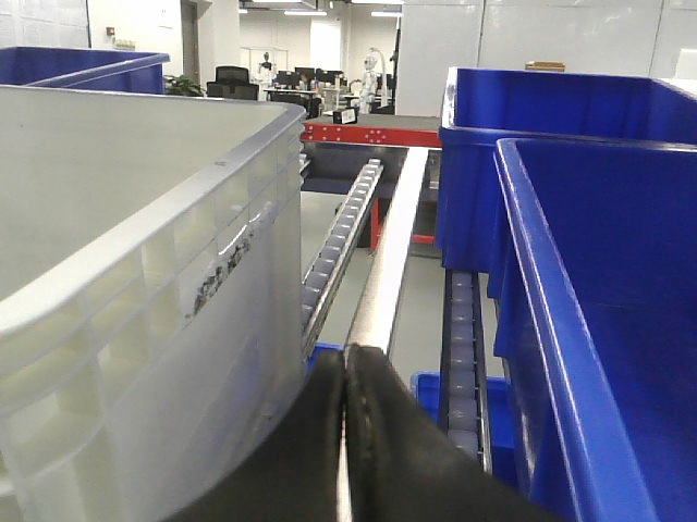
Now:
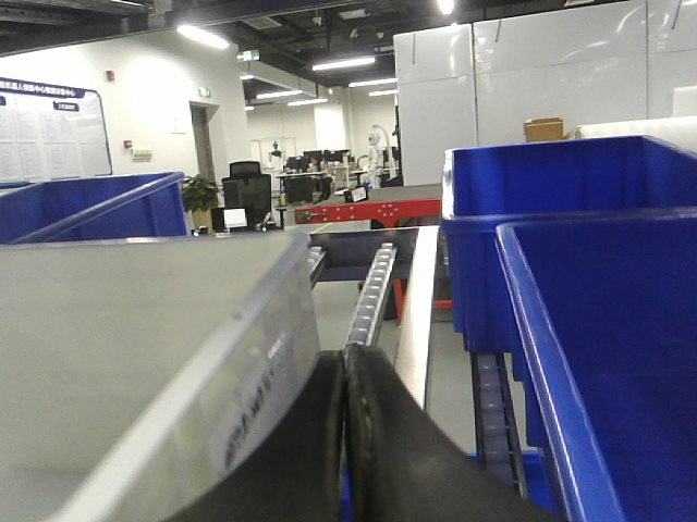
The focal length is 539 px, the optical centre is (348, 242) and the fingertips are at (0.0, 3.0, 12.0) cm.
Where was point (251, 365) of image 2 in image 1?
[231, 220]
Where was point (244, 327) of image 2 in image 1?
[228, 175]
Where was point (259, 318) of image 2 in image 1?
[245, 173]
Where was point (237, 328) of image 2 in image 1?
[221, 174]
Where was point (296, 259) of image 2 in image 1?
[289, 127]
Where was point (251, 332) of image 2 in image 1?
[234, 184]
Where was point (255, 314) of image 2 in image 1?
[241, 166]
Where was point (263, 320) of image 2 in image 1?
[247, 178]
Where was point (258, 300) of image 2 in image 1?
[245, 155]
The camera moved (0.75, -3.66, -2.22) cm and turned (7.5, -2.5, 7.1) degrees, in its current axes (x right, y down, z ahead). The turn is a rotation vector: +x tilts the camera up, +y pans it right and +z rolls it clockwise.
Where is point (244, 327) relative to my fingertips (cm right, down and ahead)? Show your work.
Match in image 1: (228, 175)
Lens distortion: small
Without the rotation = (228, 175) rotated by (-7.5, 2.5, -7.1) degrees = (250, 260)
Shift in y = 260 − 327 = -67 px
Pixels from centre = 260 − 242 = 18 px
Depth = (focal length × move down − pixels from centre × move ahead) ÷ shift = (539 × (-3.66) − 18 × (-2.22)) ÷ (-67) = (-1972.74 − (-39.96)) ÷ (-67) = -1932.78 ÷ (-67) = 28.8 cm
Right of the camera = (x − centre x) × depth ÷ focal length = (244 − 348) × 28.8 ÷ 539 = -5.6 cm
Down from the camera = (y − centre y) × depth ÷ focal length = (327 − 242) × 28.8 ÷ 539 = 4.5 cm
From the fingertips = (right, down, depth) − fingertips = (-5.6, 4.5, 28.8) − (0.0, 3.0, 12.0) = (-5.6, 1.5, 16.8) cm
Would the fingertips close on that exact spot? no
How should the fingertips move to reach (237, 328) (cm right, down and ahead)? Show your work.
Match in image 1: (221, 174)
Lens distortion: small
Without the rotation = (221, 174) rotated by (-7.5, 2.5, -7.1) degrees = (243, 260)
Shift in y = 260 − 328 = -68 px
Pixels from centre = 260 − 242 = 18 px
Depth = (focal length × move down − pixels from centre × move ahead) ÷ shift = (539 × (-3.66) − 18 × (-2.22)) ÷ (-68) = (-1972.74 − (-39.96)) ÷ (-68) = -1932.78 ÷ (-68) = 28.4 cm
Right of the camera = (x − centre x) × depth ÷ focal length = (237 − 348) × 28.4 ÷ 539 = -5.8 cm
Down from the camera = (y − centre y) × depth ÷ focal length = (328 − 242) × 28.4 ÷ 539 = 4.5 cm
From the fingertips = (right, down, depth) − fingertips = (-5.8, 4.5, 28.4) − (0.0, 3.0, 12.0) = (-5.8, 1.5, 16.4) cm
Would the fingertips close on that exact spot? no
